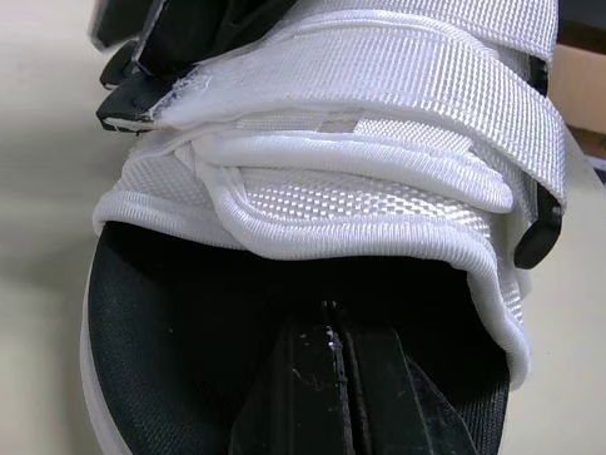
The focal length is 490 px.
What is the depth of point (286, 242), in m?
0.082
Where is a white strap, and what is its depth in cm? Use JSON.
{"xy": [415, 73], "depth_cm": 9.3}
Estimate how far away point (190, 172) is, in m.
0.099
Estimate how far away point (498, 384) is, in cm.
9.4
